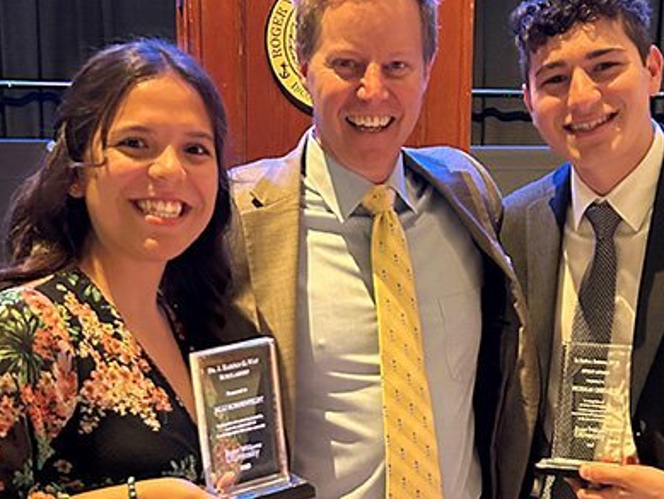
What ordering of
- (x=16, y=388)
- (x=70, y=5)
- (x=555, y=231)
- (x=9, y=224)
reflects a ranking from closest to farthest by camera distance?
(x=16, y=388) < (x=9, y=224) < (x=555, y=231) < (x=70, y=5)

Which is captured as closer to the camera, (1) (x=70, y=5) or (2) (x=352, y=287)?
(2) (x=352, y=287)

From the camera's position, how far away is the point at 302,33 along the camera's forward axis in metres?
1.29

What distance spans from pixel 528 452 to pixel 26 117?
6.68m

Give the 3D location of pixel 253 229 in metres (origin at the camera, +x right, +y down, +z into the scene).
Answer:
(-0.11, -0.03, 1.28)

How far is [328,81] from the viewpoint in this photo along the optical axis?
1255mm

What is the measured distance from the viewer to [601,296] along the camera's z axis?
4.05 ft

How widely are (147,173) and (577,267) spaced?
0.67 metres

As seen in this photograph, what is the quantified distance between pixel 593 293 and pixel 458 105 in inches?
24.5

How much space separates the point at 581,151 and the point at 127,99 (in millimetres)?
636

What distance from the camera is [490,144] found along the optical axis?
26.1 feet

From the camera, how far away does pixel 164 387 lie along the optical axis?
1039 millimetres

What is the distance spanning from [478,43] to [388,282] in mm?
6934

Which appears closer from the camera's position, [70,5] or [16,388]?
[16,388]

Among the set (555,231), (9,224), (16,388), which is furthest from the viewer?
(555,231)

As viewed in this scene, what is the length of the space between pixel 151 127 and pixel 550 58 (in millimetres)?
578

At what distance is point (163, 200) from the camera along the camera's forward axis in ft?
3.39

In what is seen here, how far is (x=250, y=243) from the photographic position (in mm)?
1273

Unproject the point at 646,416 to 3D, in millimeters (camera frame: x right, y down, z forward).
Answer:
(446, 236, 1198)

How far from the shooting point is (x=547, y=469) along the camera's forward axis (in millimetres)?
1113

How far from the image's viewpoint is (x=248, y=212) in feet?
4.21

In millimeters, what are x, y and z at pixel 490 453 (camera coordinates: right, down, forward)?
(257, 330, 1383)

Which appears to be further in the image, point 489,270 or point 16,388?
point 489,270
